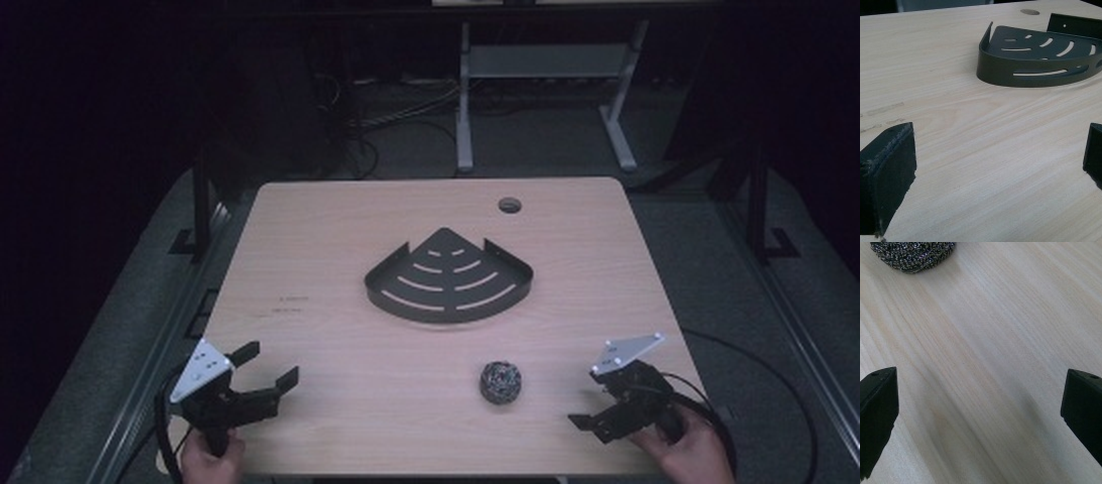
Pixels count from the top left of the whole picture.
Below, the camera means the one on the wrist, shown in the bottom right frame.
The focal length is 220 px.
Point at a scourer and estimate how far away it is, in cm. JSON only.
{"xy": [912, 253], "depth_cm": 12.9}
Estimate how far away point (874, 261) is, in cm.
15.4
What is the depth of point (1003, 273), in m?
0.146
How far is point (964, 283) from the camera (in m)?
0.146
